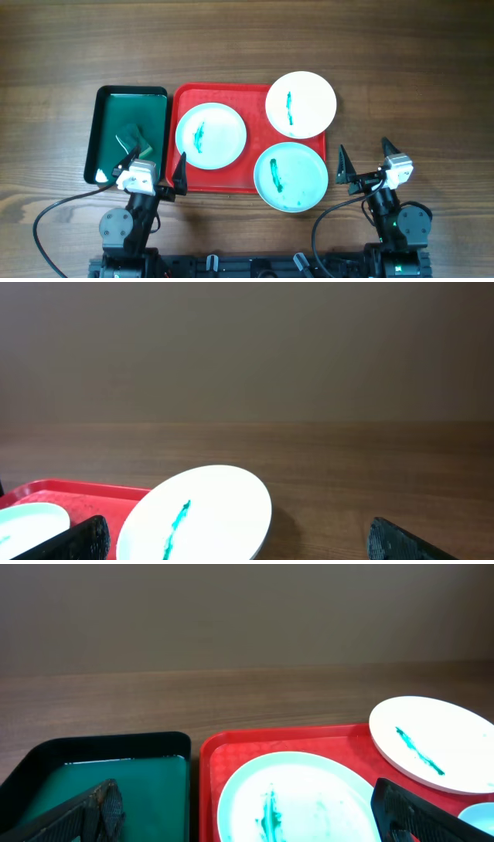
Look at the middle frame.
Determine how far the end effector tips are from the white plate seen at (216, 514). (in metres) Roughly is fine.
0.26 meters

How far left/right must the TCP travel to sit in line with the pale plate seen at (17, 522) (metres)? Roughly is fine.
0.31 meters left

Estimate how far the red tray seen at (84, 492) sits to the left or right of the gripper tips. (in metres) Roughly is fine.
0.25 meters left

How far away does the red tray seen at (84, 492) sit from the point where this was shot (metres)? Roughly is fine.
0.43 meters

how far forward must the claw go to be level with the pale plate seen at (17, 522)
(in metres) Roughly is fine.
0.21 meters

